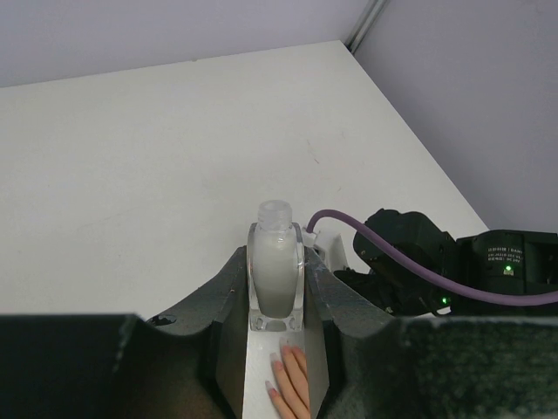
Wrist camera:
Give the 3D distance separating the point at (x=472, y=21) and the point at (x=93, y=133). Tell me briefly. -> Looks like 70.3 cm.
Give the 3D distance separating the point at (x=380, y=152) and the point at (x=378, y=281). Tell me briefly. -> Looks like 41.3 cm.
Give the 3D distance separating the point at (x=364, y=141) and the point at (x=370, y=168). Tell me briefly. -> Looks like 6.4 cm.
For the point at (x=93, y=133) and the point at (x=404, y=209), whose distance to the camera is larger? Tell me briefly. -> the point at (x=404, y=209)
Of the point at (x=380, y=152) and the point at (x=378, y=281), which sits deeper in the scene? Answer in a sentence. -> The point at (x=380, y=152) sits farther back.
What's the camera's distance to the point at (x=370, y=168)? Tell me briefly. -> Somewhere near 68.0 cm.
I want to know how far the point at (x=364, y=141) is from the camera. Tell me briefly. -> Somewhere near 70.7 cm.
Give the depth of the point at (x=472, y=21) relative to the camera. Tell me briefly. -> 63.9 cm or so.
